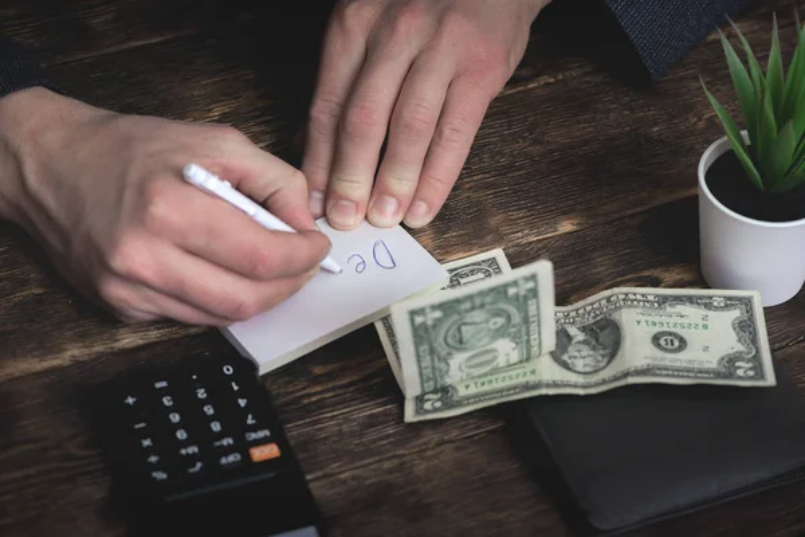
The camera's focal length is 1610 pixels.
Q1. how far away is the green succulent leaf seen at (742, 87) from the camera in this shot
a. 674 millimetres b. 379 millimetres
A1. a.

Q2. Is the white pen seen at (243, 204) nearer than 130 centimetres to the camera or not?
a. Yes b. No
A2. a.

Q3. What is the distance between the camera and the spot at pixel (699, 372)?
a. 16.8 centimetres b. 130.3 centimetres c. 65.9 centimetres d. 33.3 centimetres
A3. c.

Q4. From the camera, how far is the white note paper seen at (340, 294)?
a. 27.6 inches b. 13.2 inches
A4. a.

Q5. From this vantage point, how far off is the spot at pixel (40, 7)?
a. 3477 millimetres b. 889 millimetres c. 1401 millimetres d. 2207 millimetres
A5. b.

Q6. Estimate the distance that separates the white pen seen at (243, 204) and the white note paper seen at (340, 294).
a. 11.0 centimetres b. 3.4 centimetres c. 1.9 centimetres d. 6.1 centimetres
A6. d.

